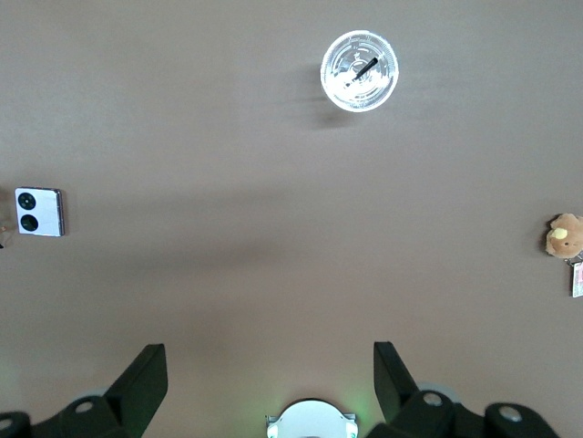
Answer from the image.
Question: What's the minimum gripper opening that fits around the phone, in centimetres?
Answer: 8.2

